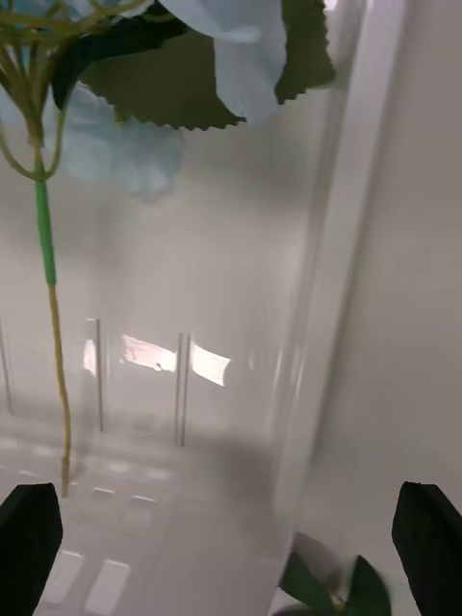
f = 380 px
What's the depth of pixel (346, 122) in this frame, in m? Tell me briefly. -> The camera is separated from pixel (346, 122) by 0.128 m.
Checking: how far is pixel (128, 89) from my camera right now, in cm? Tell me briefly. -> The range from the camera to pixel (128, 89) is 15.1 cm.
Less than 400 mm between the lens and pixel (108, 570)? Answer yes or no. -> Yes.
